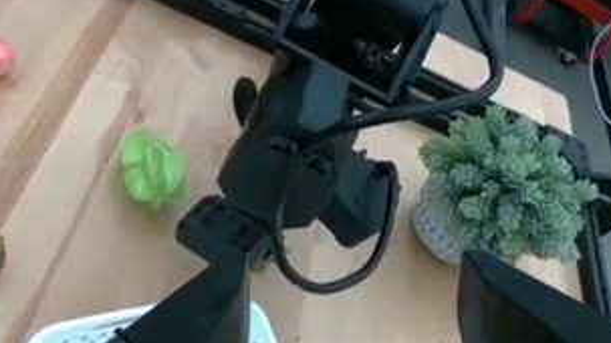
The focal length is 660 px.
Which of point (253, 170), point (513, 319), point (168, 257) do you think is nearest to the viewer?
point (513, 319)

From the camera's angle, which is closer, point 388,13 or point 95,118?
point 388,13

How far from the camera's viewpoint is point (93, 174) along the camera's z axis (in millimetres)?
515

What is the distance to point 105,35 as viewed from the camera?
0.607 metres

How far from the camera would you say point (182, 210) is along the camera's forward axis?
1.744 feet

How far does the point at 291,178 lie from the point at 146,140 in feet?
0.703

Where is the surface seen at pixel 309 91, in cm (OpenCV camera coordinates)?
(0.2, -4.1, 33.8)

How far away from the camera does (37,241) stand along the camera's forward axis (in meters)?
0.463

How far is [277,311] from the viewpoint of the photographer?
51.4 centimetres

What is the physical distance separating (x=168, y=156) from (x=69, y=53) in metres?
0.156

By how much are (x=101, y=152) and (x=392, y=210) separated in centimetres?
24.5

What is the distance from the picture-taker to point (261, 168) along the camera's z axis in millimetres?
338

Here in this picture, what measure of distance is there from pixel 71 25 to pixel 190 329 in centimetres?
58.0

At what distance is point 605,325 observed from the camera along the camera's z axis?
0.077 metres

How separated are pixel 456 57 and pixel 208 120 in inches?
15.17

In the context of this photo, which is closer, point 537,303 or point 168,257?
point 537,303

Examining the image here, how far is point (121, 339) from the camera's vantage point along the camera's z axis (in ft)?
0.237

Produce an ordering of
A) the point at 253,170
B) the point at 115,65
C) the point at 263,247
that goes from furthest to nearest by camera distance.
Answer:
the point at 115,65 → the point at 263,247 → the point at 253,170

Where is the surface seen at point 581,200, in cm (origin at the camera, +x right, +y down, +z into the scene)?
(23.7, 2.5, 56.5)

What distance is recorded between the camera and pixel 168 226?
0.517 m

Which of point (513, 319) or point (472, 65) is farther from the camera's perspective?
point (472, 65)

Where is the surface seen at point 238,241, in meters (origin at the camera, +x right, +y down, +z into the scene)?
(-0.041, 0.043, 0.401)

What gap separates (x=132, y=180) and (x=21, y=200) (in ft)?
0.267
